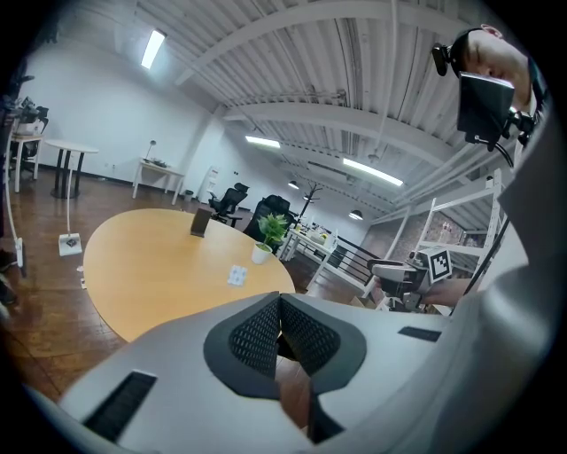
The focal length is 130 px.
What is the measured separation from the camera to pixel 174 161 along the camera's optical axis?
9.710 feet

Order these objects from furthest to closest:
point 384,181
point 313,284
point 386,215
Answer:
point 386,215
point 384,181
point 313,284

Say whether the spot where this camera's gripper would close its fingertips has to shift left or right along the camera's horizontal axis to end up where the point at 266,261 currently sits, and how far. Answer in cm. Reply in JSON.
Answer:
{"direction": "left", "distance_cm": 9.8}

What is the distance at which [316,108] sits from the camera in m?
1.919

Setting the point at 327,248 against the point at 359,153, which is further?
the point at 359,153

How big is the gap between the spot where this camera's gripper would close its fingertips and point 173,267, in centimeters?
52.1

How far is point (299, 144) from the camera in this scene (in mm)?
3875

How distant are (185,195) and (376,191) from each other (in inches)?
241.06

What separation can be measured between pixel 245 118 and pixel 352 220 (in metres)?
5.109

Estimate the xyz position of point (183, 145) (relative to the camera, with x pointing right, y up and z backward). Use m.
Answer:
(-2.682, 2.146, -2.937)

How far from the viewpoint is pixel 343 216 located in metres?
5.163

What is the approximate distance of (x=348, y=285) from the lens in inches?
127.61

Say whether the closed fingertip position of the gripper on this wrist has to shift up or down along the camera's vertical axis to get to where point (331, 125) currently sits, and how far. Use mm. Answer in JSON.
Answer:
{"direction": "up", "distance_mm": 1738}

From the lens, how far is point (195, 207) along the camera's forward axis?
10.878 feet

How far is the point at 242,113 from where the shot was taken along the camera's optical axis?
282.9 centimetres

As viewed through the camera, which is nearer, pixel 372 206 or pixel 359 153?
pixel 359 153

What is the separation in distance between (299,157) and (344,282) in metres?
4.118

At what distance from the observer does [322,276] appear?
3076 mm

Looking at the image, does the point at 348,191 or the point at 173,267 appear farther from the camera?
the point at 348,191

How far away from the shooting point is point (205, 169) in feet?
12.197

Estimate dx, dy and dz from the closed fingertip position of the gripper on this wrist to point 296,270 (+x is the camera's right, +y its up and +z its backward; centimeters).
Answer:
(33.7, -95.8, -264.4)

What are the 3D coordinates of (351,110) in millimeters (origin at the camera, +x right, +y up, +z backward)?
(1164, 1844, -1647)

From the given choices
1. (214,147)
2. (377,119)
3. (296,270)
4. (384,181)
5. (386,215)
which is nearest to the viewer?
(377,119)

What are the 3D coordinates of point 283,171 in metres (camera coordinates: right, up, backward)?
(0.163, 2.238, -5.606)

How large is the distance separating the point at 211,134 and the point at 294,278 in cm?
436.1

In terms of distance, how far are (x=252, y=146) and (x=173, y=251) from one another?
562.5cm

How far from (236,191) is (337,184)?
13.070ft
